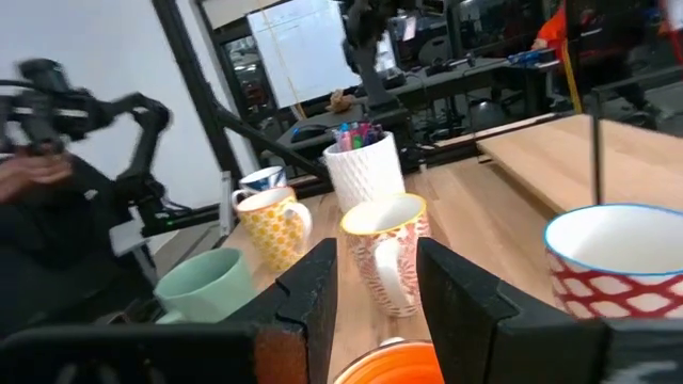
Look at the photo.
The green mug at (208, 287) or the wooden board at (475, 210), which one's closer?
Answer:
The green mug is nearer.
